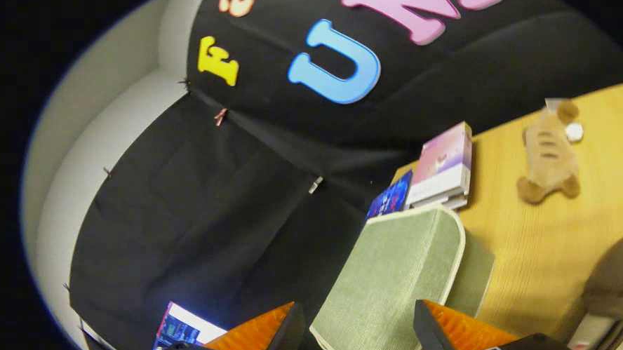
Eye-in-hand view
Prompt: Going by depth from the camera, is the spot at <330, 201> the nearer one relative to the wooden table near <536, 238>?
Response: no

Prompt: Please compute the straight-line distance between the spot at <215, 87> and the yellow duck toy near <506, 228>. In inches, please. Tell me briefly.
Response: I can't spot any yellow duck toy.

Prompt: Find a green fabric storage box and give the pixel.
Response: <476, 269>

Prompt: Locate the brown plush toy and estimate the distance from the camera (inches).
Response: <546, 154>, 9.1 inches

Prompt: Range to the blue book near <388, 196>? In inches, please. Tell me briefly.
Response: The camera is 27.6 inches from the blue book near <388, 196>.

